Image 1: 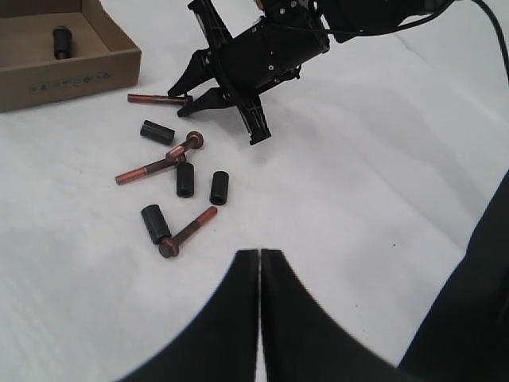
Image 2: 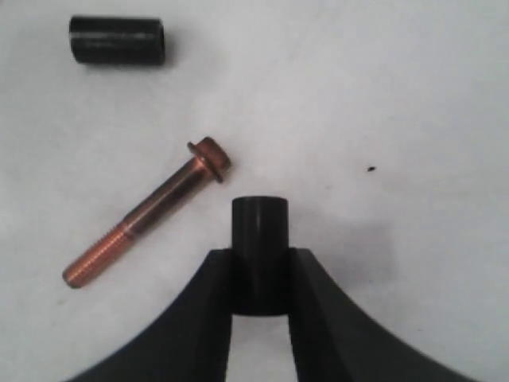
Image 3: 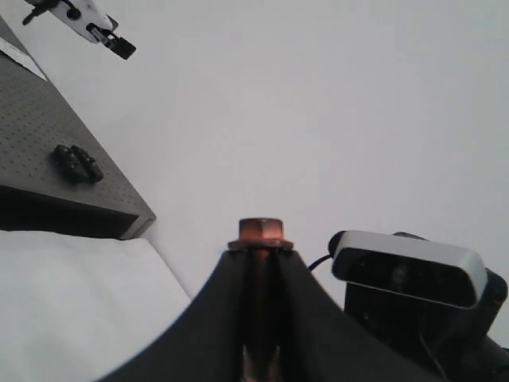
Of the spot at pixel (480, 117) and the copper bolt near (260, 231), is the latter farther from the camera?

no

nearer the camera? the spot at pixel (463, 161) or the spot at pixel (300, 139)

the spot at pixel (463, 161)

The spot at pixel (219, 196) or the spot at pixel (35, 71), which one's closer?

the spot at pixel (219, 196)

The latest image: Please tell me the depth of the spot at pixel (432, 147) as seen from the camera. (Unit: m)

0.762 m

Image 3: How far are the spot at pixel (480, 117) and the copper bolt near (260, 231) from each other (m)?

0.768 m

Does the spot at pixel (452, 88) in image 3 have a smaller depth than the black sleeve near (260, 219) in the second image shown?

no

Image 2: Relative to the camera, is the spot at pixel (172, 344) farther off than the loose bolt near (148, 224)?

no

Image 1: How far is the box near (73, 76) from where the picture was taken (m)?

0.420 m

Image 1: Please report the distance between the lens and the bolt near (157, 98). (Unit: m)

0.483 m

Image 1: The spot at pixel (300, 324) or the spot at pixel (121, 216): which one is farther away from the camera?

the spot at pixel (121, 216)

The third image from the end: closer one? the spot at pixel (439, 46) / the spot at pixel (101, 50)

the spot at pixel (101, 50)

